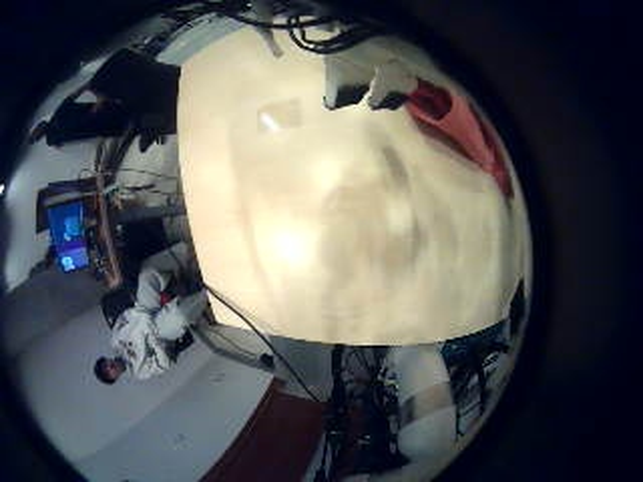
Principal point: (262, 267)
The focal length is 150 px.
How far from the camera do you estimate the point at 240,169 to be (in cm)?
19.9

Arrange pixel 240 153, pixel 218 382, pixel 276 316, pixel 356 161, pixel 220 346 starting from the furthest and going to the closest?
1. pixel 220 346
2. pixel 218 382
3. pixel 276 316
4. pixel 240 153
5. pixel 356 161

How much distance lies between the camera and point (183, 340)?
1.14 m

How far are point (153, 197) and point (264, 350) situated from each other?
7.474ft

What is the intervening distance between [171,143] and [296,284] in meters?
1.97

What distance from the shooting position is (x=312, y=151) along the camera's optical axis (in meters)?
0.15

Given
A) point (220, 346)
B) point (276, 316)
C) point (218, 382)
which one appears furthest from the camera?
point (220, 346)

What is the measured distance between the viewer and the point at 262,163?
0.18m

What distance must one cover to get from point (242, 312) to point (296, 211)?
211mm

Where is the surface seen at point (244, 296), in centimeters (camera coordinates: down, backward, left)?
(5.4, -27.4, 3.4)

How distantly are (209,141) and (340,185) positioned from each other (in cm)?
22.8

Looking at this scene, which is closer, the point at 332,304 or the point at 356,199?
the point at 356,199

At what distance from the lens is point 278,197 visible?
19.0 centimetres

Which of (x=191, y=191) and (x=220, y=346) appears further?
(x=220, y=346)

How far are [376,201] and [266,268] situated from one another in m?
0.17

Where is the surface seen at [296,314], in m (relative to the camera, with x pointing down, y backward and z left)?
(0.076, -0.234, -0.054)

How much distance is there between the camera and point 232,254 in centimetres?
25.5

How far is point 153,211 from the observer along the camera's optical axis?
828 mm

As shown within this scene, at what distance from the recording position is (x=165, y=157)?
4.123 ft

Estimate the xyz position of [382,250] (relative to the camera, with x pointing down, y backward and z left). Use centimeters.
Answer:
(-2.1, -15.0, -14.4)

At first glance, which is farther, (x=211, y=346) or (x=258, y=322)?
(x=211, y=346)

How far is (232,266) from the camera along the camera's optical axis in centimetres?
26.4

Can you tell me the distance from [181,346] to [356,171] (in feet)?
4.92
